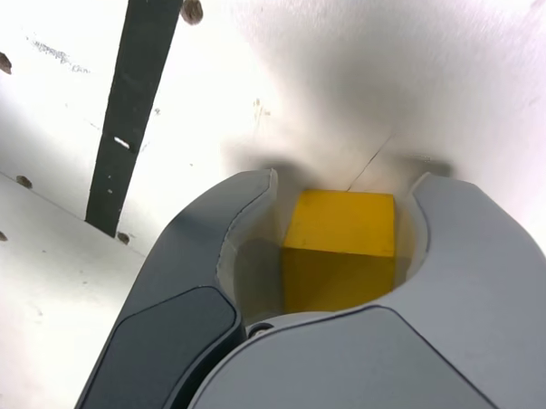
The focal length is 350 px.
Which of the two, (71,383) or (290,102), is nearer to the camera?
(290,102)

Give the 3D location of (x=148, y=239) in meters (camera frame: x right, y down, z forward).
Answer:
(-0.071, 0.020, 0.203)

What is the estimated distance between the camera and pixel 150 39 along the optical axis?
138mm

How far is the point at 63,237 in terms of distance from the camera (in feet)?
0.73

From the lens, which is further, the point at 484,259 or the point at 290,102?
the point at 290,102

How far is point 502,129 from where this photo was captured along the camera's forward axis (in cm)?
12.3

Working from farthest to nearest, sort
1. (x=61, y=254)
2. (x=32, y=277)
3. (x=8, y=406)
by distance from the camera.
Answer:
(x=8, y=406) → (x=32, y=277) → (x=61, y=254)

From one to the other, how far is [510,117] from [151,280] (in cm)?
12.6

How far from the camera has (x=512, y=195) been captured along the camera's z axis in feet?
0.44

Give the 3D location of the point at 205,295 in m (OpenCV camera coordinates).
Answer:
(-0.014, 0.019, 0.074)

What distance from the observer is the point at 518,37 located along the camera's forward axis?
0.11 meters

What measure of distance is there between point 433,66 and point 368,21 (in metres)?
0.03

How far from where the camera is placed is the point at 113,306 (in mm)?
254

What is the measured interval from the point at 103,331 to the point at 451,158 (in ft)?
0.91

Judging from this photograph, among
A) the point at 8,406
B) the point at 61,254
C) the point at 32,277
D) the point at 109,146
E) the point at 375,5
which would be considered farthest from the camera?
the point at 8,406

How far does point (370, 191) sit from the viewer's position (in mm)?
150

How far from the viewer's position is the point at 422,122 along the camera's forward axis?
12.9cm

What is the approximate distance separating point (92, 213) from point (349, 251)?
0.15 meters

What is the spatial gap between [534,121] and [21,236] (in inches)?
11.33

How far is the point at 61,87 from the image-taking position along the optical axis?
16.1cm

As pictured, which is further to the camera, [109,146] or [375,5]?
[109,146]

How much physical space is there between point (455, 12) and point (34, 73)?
17.4 centimetres

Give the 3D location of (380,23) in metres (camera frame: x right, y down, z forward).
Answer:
(0.035, -0.059, 0.115)
